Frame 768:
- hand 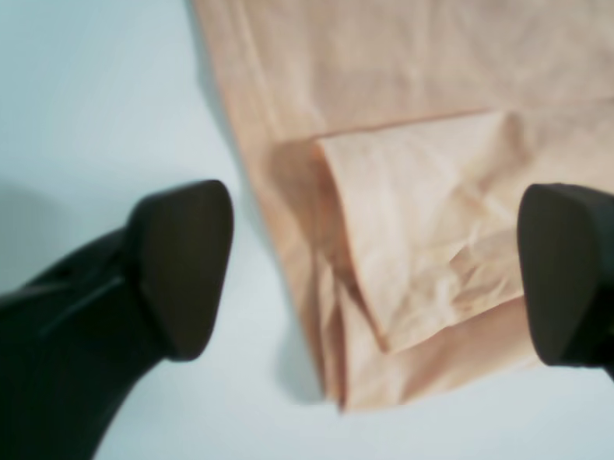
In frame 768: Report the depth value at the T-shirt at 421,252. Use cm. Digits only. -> 18.2
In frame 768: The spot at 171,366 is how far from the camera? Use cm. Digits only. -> 19.4
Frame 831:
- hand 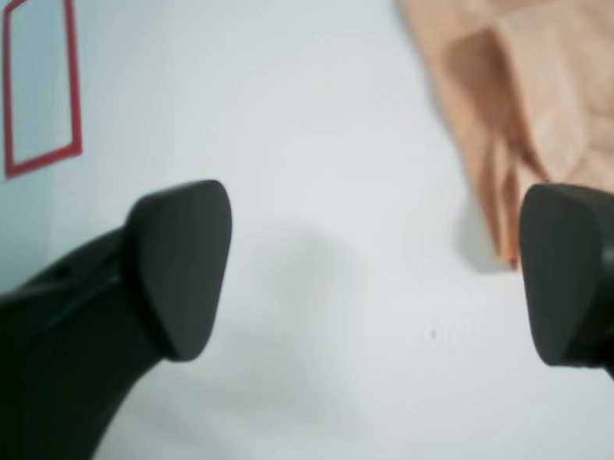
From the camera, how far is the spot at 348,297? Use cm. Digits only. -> 21.9
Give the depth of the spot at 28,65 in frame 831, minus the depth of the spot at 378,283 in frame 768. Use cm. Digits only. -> 22.2
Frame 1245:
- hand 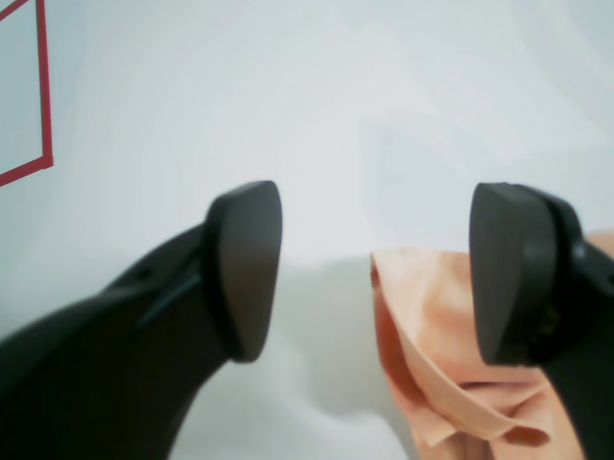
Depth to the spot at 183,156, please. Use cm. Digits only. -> 29.3
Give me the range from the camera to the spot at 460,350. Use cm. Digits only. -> 17.6
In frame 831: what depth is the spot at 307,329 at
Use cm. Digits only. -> 23.0
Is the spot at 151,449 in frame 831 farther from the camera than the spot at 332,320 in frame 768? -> yes
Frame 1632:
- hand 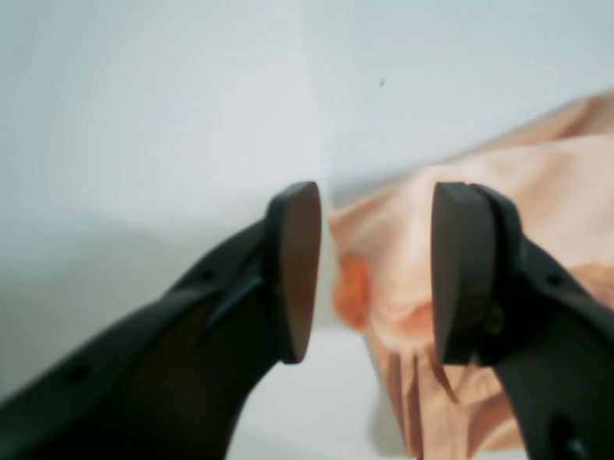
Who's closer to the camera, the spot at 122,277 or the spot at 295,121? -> spot at 295,121
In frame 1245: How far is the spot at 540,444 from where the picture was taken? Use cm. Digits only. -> 15.4
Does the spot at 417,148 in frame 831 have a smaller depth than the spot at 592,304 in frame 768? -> no
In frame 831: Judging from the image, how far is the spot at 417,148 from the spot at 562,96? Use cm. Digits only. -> 7.0
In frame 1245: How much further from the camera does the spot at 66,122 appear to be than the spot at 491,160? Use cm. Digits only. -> 17.6
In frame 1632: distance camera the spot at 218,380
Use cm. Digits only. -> 8.2
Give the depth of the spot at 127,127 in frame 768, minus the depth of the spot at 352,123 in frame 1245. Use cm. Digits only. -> -3.1
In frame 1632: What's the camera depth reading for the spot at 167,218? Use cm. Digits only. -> 26.6
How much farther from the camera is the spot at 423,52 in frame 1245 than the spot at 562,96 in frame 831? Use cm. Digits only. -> 4.1
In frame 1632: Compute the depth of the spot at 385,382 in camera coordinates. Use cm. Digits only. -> 21.3
